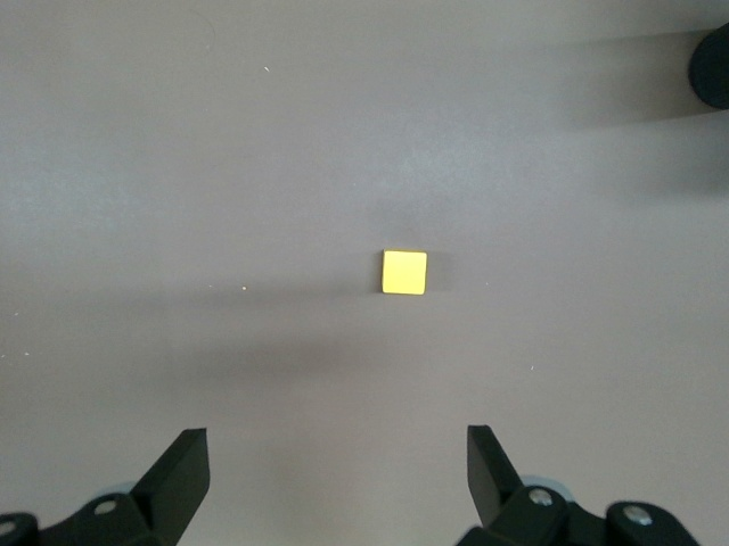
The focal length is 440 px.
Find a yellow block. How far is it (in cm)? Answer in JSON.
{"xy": [403, 266], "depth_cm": 51.7}
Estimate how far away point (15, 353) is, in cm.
58.5
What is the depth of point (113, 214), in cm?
56.0
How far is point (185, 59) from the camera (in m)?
0.54
